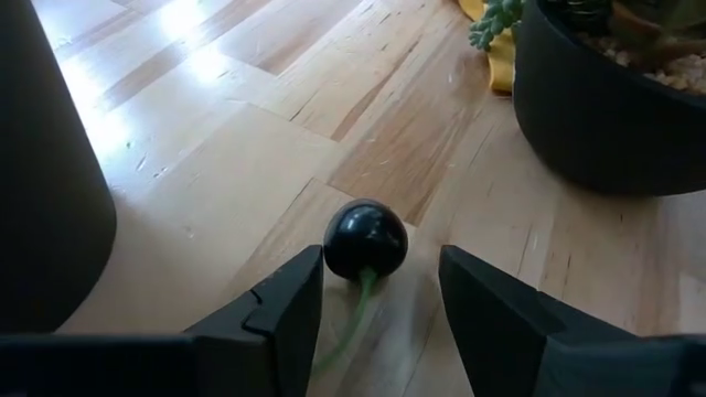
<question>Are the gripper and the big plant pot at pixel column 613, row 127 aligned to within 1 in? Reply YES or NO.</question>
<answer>NO</answer>
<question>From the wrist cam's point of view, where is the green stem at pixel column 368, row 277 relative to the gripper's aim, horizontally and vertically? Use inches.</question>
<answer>Needs 0.2 in left and 0.1 in down to point at the green stem at pixel column 368, row 277.</answer>
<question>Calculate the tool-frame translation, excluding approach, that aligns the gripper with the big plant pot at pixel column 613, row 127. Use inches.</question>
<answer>To center the big plant pot at pixel column 613, row 127 on the tool axis, the gripper moves 2.8 in right and 1.5 in up.</answer>
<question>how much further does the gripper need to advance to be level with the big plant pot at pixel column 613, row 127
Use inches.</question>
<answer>I'd say 0.6 in.</answer>
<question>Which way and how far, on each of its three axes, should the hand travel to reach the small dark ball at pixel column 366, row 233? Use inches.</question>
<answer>About 0.3 in left, 0.4 in up and 0.0 in back.</answer>
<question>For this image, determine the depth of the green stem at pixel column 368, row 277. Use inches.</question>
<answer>About 4.3 in.</answer>
